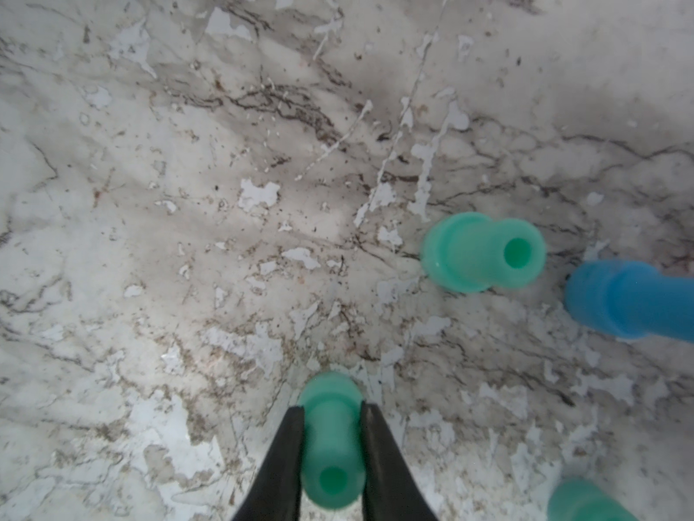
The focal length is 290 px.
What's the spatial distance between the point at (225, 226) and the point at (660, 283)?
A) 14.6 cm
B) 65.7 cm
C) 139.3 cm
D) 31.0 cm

A)

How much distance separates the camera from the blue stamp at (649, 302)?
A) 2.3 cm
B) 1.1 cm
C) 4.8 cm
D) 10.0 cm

D)

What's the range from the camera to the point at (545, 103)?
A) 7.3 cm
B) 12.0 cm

B)

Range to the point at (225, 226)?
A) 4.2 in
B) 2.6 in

A)

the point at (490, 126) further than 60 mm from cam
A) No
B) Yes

B)

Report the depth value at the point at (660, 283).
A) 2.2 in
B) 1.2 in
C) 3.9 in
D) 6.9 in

C)

